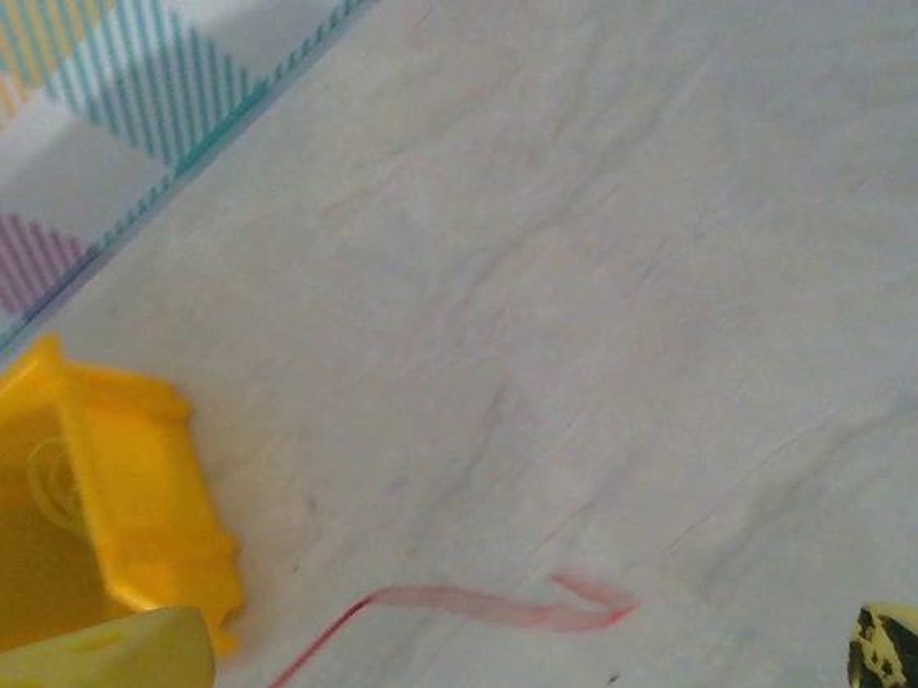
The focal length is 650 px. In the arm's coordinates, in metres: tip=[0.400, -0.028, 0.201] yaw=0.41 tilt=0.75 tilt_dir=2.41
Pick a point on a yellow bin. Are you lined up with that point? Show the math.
Yellow bin: at (110, 534)
Where the gripper would land if it went straight down: (695, 568)
Gap right in the picture ≈ -0.245 m
Gap up in the picture ≈ 0.016 m
Picture right, in the arm's axes = (cos(yaw), sin(yaw)) = (cos(0.41), sin(0.41)) = (0.917, 0.399)
Picture up, in the arm's axes = (-sin(yaw), cos(yaw)) = (-0.399, 0.917)
Move = gap right × picture right + gap up × picture up = -0.245 × (0.917, 0.399) + 0.016 × (-0.399, 0.917) = (-0.231, -0.083) m
Target = tip + move = (0.400, -0.028) + (-0.231, -0.083) = (0.169, -0.111) m
Length of the move = √((-0.231)² + (-0.083)²) = 0.245 m
Lined up (within 0.02 m)? 0.245 ≥ 0.02, so no
